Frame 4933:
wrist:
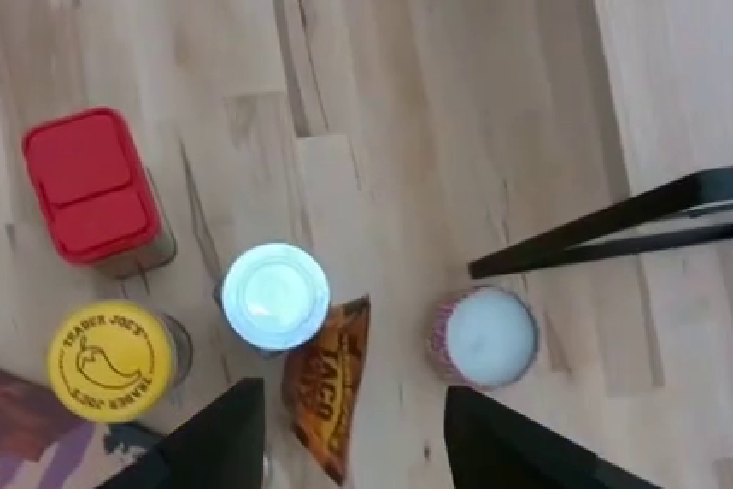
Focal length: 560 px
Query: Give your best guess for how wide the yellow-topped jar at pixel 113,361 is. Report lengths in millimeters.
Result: 50
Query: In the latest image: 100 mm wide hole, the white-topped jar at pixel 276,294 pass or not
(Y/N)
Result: Y
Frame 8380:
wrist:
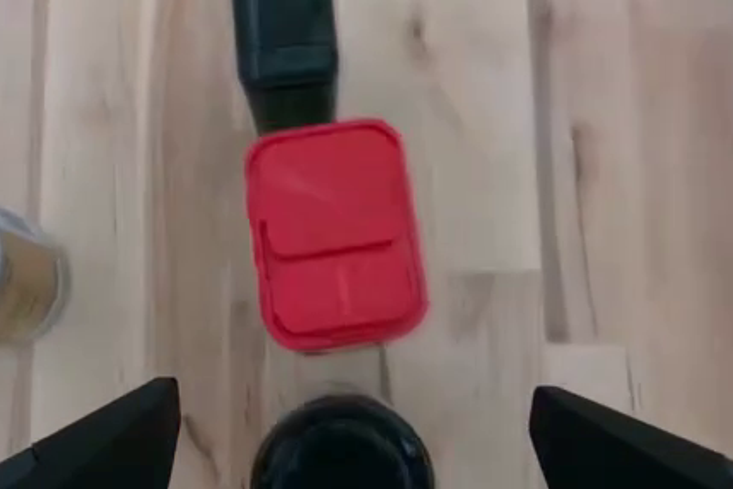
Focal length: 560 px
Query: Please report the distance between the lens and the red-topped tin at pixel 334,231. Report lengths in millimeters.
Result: 159
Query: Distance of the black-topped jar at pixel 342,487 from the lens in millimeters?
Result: 129
